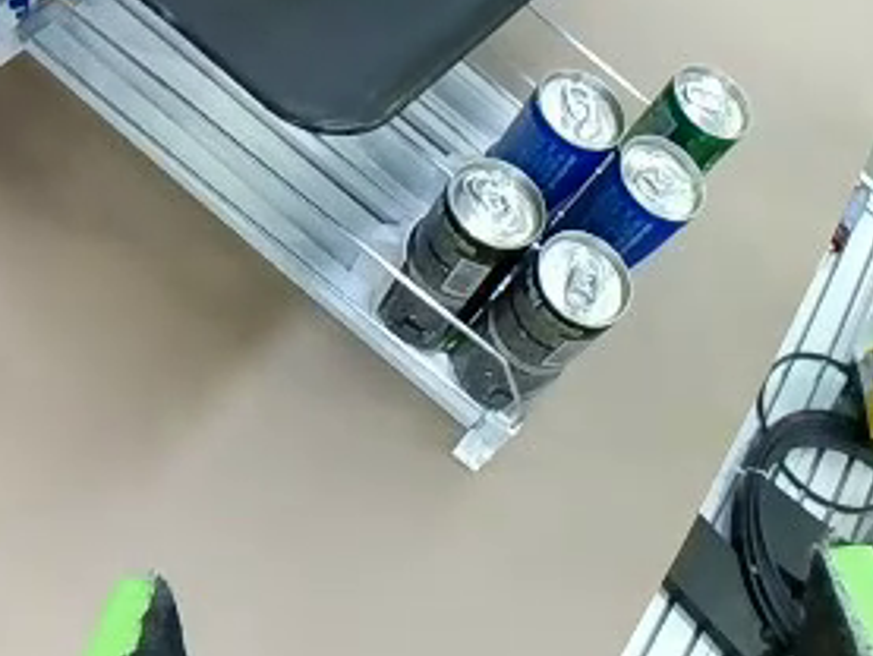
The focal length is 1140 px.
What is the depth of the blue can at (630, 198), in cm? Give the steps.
Actual size ~ 5.0 cm
Opposite edges: (600, 171), (673, 236)
Size in the image = sqrt((673 - 600)**2 + (236 - 171)**2) = 98 px
Distance = focal length * actual size / size in the image = 1140 * 5.0 / 98 = 58.2 cm
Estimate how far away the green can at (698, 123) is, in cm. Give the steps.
Actual size ~ 5.1 cm
Opposite edges: (660, 91), (730, 150)
Size in the image = sqrt((730 - 660)**2 + (150 - 91)**2) = 92 px
Distance = focal length * actual size / size in the image = 1140 * 5.1 / 92 = 63.2 cm
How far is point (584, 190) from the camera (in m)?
0.604
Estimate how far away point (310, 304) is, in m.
0.636
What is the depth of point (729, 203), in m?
0.797
